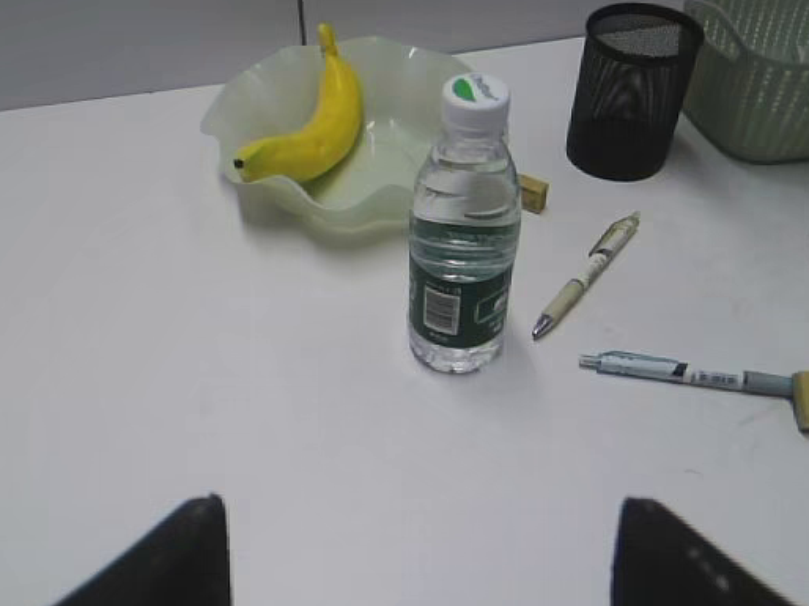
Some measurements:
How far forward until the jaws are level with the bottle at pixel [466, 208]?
10.8 inches forward.
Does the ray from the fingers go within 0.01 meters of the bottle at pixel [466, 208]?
No
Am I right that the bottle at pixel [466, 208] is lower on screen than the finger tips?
No.
